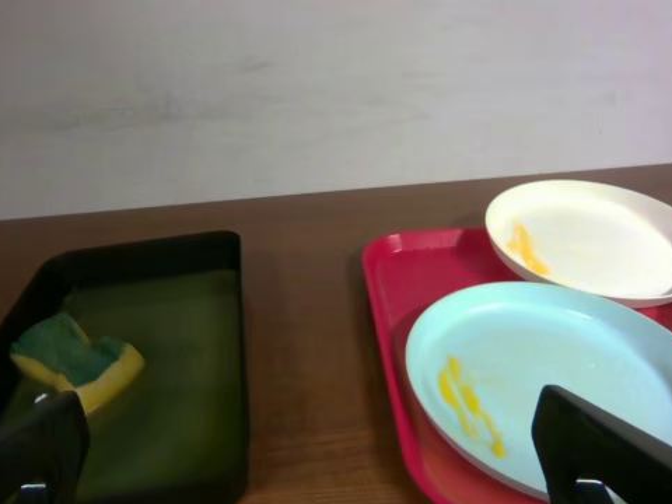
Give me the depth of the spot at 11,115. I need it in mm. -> 540
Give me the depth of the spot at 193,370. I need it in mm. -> 335
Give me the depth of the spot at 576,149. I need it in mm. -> 630
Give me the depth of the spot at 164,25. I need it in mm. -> 508
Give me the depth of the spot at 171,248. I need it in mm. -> 448
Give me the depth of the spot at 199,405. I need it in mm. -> 306
